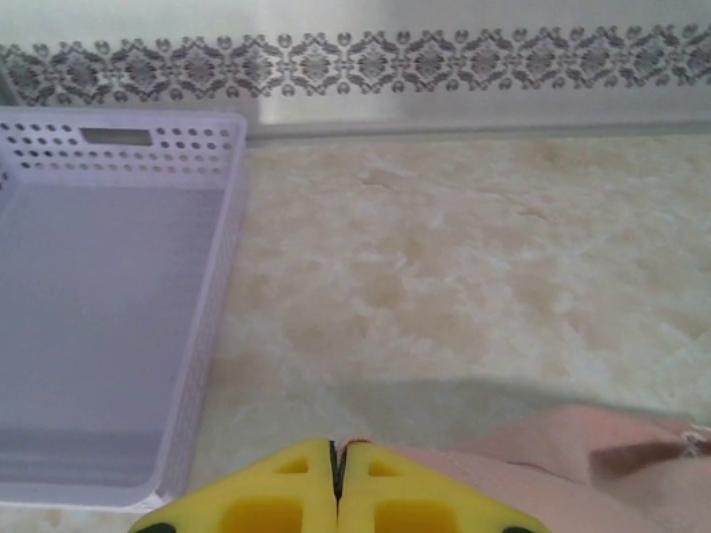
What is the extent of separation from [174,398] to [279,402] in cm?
10.2

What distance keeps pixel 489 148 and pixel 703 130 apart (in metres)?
0.258

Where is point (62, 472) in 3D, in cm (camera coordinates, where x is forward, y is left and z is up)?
(35.2, 20.4, -14.4)

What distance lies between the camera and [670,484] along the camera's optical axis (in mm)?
354

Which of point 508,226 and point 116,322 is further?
point 508,226

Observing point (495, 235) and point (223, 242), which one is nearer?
point (223, 242)

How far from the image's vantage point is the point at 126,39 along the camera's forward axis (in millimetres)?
506

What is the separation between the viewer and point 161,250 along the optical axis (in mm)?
475

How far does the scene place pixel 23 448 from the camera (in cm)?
36.0

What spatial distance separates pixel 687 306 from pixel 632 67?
280 millimetres

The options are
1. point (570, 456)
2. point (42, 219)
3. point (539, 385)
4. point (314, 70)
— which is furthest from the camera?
point (314, 70)

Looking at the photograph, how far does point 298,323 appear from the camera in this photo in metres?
0.436

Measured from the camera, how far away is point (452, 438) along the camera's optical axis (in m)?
0.380

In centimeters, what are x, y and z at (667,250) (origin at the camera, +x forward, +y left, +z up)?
(50.0, -29.2, 1.5)

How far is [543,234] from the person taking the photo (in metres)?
0.507

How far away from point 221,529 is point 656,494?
1.248ft

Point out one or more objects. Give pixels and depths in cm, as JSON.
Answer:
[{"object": "shirt", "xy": [624, 488], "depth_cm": 36.0}]

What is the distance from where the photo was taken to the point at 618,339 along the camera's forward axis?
0.437m
